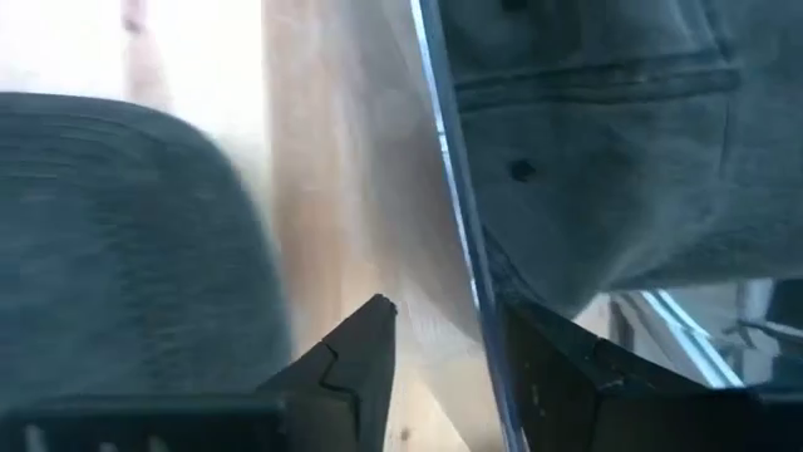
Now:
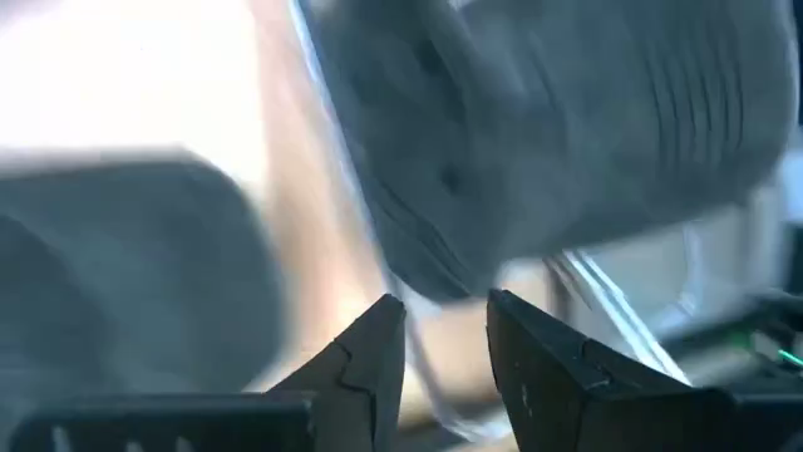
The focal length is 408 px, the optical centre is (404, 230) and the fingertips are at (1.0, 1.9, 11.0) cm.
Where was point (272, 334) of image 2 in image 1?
[271, 352]
